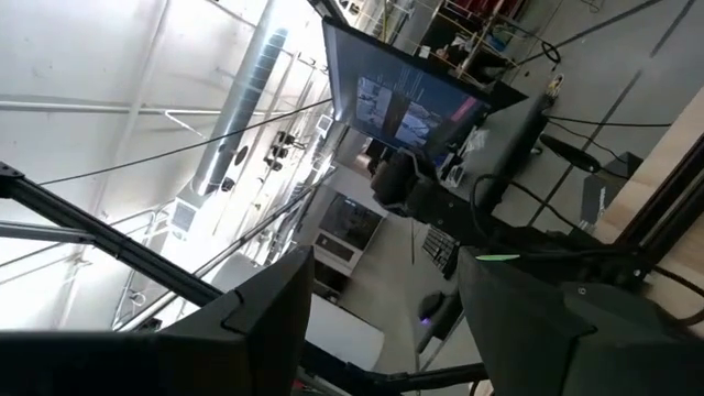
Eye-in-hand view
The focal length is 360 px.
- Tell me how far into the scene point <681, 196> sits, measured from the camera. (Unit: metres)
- 0.535 metres
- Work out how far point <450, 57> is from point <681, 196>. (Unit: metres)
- 4.563 metres
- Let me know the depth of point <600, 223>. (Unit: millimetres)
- 678 millimetres
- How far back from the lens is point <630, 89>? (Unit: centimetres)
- 241.5 centimetres
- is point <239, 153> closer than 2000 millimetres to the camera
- no
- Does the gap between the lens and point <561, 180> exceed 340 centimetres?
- no
